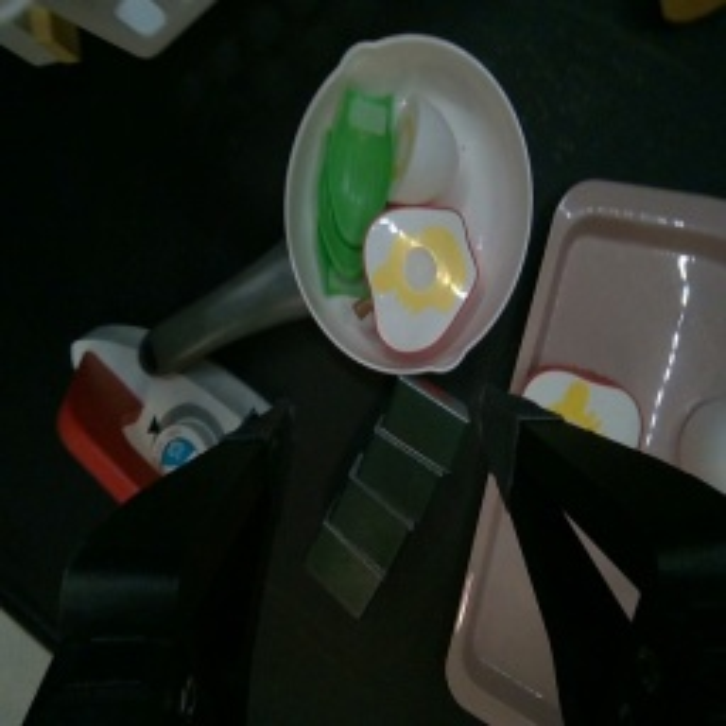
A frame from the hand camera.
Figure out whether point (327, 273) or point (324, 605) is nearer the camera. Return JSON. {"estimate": "point (327, 273)"}
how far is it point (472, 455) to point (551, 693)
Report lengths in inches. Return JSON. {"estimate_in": 3.7}
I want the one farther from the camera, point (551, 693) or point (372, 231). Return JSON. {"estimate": "point (551, 693)"}
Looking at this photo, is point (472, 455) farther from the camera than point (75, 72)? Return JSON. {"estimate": false}
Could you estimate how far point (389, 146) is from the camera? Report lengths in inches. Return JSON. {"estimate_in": 7.0}
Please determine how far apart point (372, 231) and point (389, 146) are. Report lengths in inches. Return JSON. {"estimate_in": 1.1}
